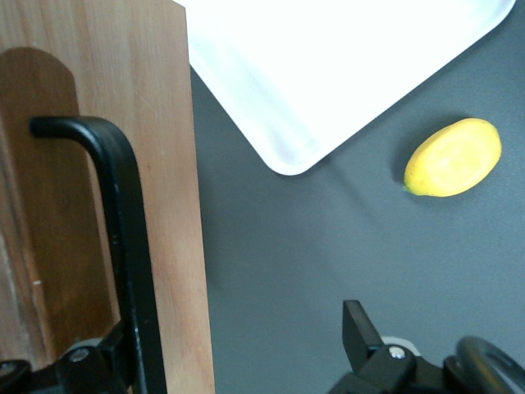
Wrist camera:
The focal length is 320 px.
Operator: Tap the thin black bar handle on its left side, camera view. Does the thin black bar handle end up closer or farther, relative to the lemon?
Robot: closer
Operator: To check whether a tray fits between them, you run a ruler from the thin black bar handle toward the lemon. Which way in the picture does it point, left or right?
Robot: right
